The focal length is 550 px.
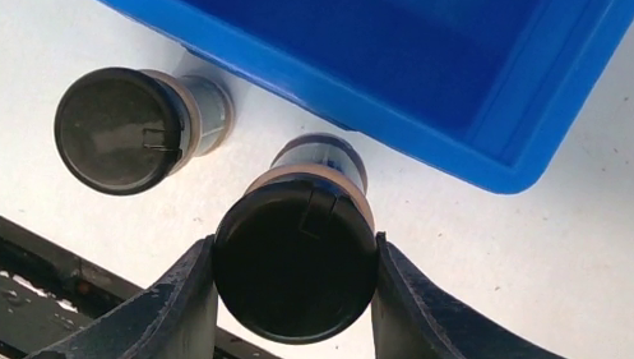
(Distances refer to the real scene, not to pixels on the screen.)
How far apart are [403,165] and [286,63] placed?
110mm

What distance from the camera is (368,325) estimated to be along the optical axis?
0.960 feet

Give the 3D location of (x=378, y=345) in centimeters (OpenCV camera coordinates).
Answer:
(1.5, 4.2, 13.7)

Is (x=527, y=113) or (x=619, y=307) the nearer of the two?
(x=527, y=113)

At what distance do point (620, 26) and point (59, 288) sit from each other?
290 mm

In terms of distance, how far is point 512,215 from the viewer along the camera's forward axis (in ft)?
0.92

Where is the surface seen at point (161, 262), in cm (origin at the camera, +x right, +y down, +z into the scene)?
(-8.4, 4.4, 29.2)

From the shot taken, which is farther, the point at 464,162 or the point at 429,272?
the point at 429,272

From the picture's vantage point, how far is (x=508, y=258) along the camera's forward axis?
28.4 centimetres

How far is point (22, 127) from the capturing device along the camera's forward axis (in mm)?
282

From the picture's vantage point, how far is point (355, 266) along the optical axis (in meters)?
0.13

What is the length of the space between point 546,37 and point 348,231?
0.14 metres

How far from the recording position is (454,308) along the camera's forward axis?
0.10 meters

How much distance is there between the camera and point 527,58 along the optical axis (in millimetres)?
235

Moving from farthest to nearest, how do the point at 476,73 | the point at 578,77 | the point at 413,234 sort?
1. the point at 413,234
2. the point at 476,73
3. the point at 578,77

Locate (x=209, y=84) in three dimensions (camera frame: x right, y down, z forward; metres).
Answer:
(-0.050, -0.044, 0.258)

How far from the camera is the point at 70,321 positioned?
297 mm

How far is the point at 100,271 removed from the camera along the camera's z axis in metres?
0.30

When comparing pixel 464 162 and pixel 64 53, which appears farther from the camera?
pixel 64 53

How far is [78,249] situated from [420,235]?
0.597ft

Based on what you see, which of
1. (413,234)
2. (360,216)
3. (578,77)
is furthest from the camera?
(413,234)

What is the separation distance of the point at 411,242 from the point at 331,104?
4.68 inches

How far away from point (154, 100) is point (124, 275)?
15.3 centimetres
